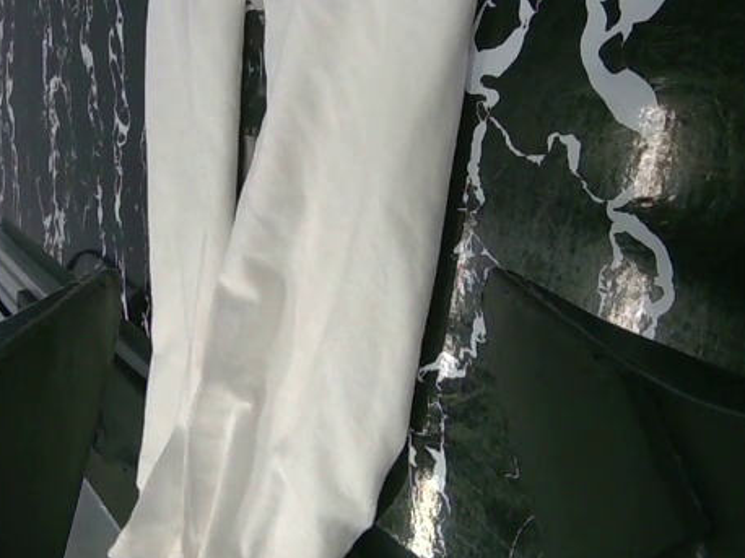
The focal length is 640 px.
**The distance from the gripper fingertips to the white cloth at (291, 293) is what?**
about 12.8 centimeters

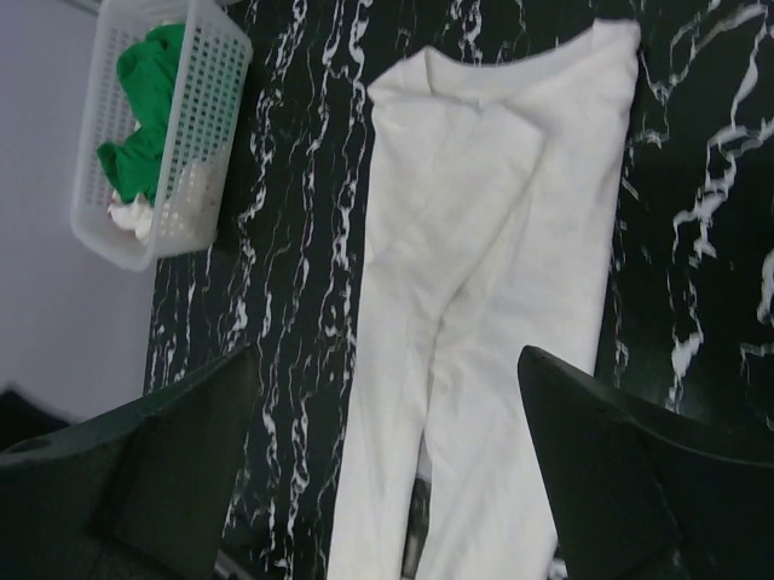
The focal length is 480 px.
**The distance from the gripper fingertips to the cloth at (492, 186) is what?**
about 27.8 centimeters

